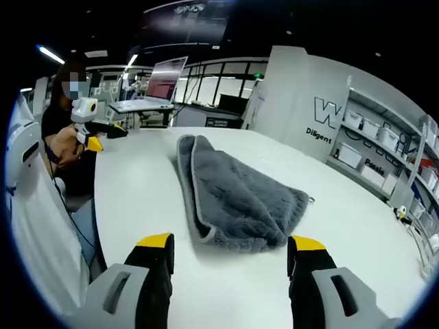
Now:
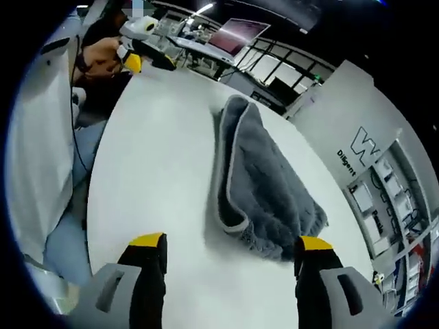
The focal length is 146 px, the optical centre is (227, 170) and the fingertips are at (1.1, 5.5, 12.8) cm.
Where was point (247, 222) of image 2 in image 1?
[214, 229]
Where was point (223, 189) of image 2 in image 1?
[195, 215]
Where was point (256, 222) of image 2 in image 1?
[230, 228]
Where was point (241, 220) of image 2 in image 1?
[209, 230]
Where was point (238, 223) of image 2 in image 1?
[210, 234]
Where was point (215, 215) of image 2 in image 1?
[196, 235]
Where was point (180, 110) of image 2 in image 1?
[145, 168]
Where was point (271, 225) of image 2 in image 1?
[245, 225]
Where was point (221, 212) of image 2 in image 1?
[199, 232]
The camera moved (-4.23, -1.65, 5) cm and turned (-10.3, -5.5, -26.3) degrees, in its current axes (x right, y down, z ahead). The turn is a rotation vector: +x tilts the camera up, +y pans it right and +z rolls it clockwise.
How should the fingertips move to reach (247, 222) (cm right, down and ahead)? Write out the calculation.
Same point in image 1: (214, 229)
Lens distortion: too large to triangulate
Depth ≈ 12.8 cm
Right of the camera ≈ 1.8 cm
Down from the camera ≈ 4.8 cm
From the fingertips = (right, down, depth) - fingertips = (1.8, 4.8, 12.8) - (1.1, 5.5, 12.8) = (0.7, -0.7, 0.0) cm
Between the fingers? yes
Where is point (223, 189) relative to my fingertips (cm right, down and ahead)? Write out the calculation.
Same point in image 1: (195, 215)
Lens distortion: too large to triangulate
Depth ≈ 19.3 cm
Right of the camera = (x - centre x) × depth / focal length = (223 - 227) × 19.3 / 146 = -0.5 cm
Down from the camera = (y - centre y) × depth / focal length = (189 - 170) × 19.3 / 146 = 2.5 cm
From the fingertips = (right, down, depth) - fingertips = (-0.5, 2.5, 19.3) - (1.1, 5.5, 12.8) = (-1.6, -3.0, 6.5) cm
Between the fingers? no
